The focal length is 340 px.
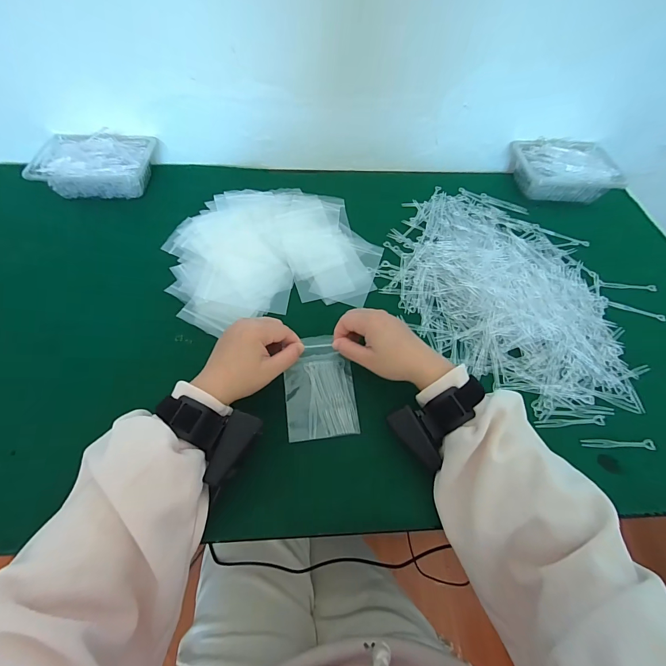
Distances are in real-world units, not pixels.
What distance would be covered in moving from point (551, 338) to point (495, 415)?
19.6 cm

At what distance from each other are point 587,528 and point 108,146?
803mm

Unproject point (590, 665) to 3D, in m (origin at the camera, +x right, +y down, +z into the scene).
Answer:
(0.163, 0.211, 0.214)

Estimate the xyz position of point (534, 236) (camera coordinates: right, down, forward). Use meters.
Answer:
(0.341, -0.163, 0.574)

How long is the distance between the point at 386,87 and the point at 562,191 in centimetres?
36.0

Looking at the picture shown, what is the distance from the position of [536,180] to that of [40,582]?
802mm

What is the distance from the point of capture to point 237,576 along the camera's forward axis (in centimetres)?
44.5

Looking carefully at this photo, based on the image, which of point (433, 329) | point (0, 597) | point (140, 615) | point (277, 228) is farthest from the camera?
point (277, 228)

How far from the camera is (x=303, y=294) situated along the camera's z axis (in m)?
0.481

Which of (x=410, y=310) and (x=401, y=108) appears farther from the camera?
(x=401, y=108)

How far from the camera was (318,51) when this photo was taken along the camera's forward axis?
1.858ft

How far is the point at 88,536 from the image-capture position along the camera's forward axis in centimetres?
26.8

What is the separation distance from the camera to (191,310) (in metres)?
0.449

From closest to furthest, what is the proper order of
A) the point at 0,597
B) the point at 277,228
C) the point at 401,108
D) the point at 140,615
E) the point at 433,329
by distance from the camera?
1. the point at 0,597
2. the point at 140,615
3. the point at 433,329
4. the point at 277,228
5. the point at 401,108

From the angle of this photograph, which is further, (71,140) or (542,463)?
(71,140)

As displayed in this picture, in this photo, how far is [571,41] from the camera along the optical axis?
2.218 ft

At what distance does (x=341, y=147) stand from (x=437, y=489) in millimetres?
605

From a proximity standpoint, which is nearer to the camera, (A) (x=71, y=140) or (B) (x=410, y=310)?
(B) (x=410, y=310)

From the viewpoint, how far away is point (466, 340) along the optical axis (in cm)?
45.1

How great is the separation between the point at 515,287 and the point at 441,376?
0.216m

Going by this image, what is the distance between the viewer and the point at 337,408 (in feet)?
1.281

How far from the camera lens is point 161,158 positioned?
0.616m

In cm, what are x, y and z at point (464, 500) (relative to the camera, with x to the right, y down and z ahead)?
(12.3, 15.6, 31.6)
